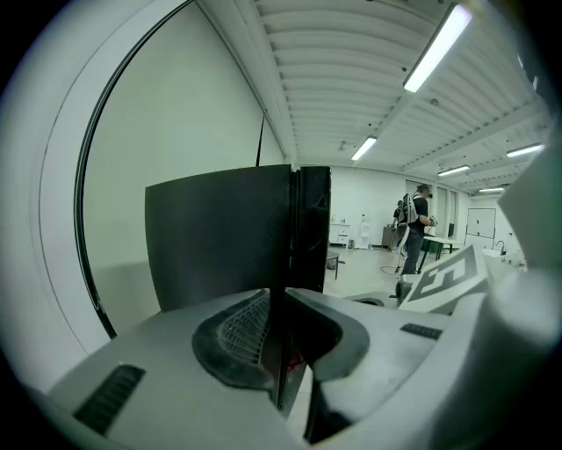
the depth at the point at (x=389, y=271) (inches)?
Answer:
85.6 in
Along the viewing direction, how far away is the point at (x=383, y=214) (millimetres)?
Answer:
3954 mm
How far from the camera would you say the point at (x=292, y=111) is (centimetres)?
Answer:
205.2 cm
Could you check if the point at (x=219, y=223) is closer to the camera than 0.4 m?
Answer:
yes
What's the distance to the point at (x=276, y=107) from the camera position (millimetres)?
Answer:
1662 mm
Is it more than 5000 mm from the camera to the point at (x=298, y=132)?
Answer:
no
